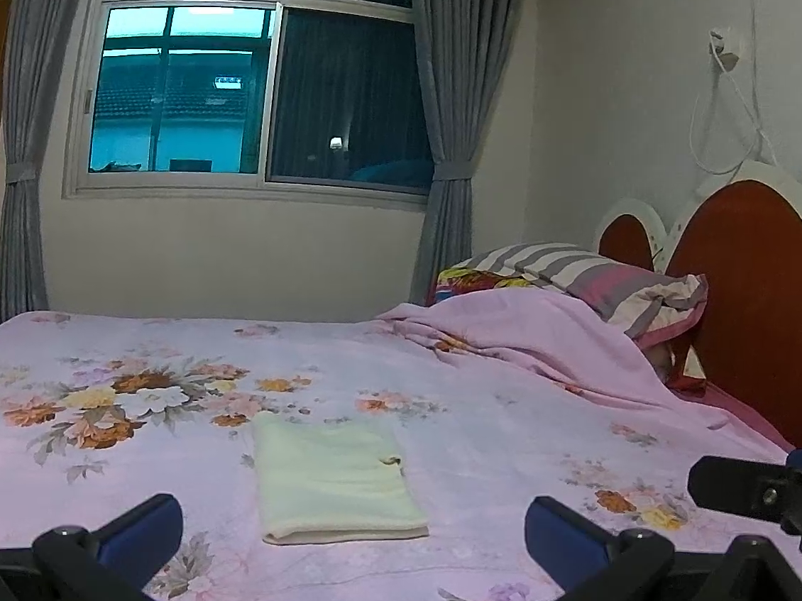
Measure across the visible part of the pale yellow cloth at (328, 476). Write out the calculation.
True size ~ 17.6 cm
Edges: (257, 480), (402, 472)
Apparent size = sqrt((402 - 257)**2 + (480 - 472)**2) = 145 px
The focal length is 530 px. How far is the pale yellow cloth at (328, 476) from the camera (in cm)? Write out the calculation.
Distance = focal length * true size / apparent size = 530 * 17.6 / 145 = 64.3 cm
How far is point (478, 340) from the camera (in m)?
1.216
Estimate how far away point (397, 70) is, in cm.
207.3
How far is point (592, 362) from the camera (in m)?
1.076
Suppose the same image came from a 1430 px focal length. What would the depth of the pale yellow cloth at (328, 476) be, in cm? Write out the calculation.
Distance = focal length * true size / apparent size = 1430 * 17.6 / 145 = 173.6 cm
